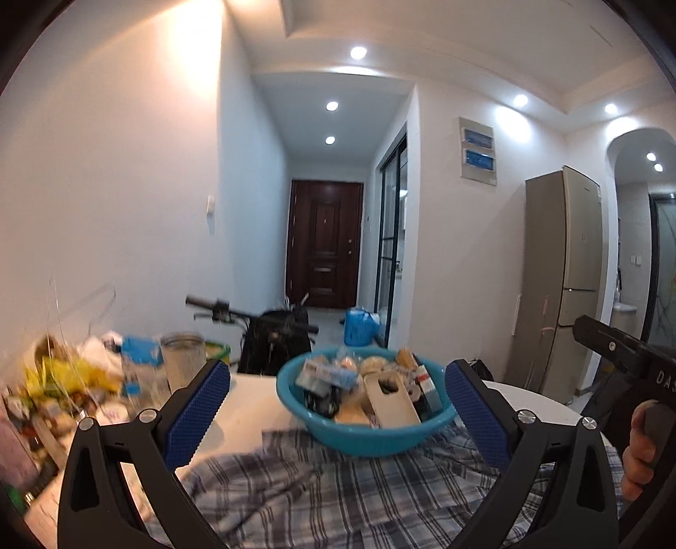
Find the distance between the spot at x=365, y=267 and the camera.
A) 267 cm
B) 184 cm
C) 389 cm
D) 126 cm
C
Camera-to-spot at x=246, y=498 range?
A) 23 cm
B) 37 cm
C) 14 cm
A
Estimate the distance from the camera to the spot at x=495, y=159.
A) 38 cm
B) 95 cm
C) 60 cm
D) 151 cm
D
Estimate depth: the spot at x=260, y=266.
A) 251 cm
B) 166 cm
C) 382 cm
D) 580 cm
A
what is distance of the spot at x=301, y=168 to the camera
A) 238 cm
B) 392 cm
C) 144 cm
B
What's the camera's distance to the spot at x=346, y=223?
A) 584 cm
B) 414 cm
B
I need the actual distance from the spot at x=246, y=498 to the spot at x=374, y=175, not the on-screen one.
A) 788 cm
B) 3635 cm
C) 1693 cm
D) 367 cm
D
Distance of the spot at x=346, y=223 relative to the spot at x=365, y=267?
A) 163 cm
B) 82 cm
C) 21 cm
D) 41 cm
B
